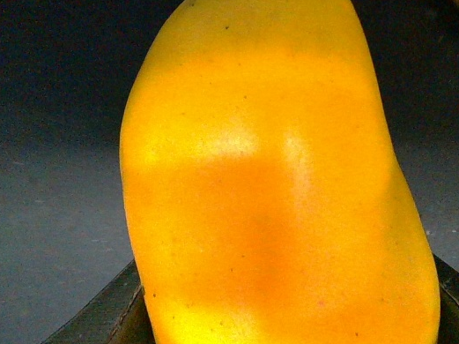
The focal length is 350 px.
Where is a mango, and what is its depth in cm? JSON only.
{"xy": [274, 171], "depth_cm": 6.1}
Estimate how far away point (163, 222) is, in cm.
6.4
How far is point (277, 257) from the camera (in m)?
0.060
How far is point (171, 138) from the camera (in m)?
0.064
